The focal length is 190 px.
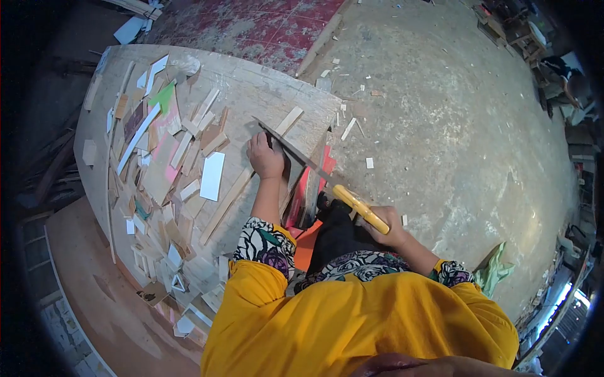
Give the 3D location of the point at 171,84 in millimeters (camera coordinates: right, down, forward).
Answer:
(-513, -404, 479)

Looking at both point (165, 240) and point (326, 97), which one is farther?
point (165, 240)

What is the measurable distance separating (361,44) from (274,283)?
1452 mm

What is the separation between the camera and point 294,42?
3.170 feet

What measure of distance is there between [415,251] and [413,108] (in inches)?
42.15

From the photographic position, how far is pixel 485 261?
1115mm

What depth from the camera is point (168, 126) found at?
1.603ft

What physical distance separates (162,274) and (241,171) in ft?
1.83

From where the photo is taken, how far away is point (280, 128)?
1.527 ft

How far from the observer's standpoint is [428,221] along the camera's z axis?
1168 mm

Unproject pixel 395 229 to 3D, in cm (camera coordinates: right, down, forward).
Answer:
(16.8, 7.0, 36.2)

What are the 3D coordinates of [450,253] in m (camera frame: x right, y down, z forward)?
(1.064, 0.455, 1.166)

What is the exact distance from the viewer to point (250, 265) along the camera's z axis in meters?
0.32

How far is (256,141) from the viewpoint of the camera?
0.43 m

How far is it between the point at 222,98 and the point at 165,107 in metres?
0.26

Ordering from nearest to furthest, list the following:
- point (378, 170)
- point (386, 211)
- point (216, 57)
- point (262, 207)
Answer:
point (386, 211) → point (262, 207) → point (216, 57) → point (378, 170)

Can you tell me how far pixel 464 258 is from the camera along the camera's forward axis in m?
1.18

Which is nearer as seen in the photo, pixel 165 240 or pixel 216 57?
pixel 216 57

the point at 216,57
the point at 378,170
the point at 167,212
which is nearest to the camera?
the point at 216,57

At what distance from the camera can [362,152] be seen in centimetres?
116.0

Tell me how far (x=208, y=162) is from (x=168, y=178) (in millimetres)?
175

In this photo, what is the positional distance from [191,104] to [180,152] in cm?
16.2

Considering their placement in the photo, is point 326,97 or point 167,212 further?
point 167,212
